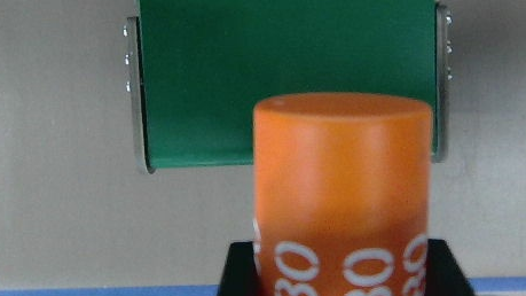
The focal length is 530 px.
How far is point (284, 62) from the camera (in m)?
0.244
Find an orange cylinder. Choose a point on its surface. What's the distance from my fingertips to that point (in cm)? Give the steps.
Where the fingertips would meet: at (342, 266), depth ~ 16.0 cm
Orange cylinder: at (342, 158), depth ~ 12.2 cm
Forward = object depth - fingertip depth = 12.2 - 16.0 = -3.8 cm
Right of the fingertips ~ -0.3 cm
Down from the fingertips ~ -3.8 cm
Total distance = sqrt(forward**2 + right**2 + down**2) = sqrt((-3.8)**2 + (-0.3)**2 + (-3.8)**2) = 5.4 cm
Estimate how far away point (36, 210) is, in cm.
34.3
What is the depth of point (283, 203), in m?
0.128
